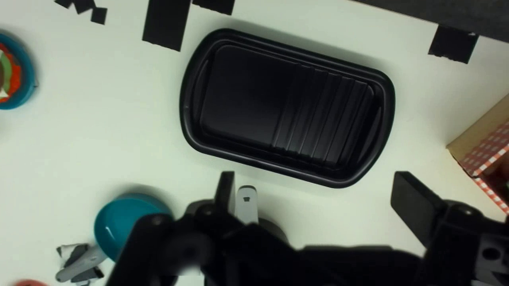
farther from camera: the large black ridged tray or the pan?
The pan.
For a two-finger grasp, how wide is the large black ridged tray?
About 5.9 inches.
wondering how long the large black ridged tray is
About 10.1 inches.
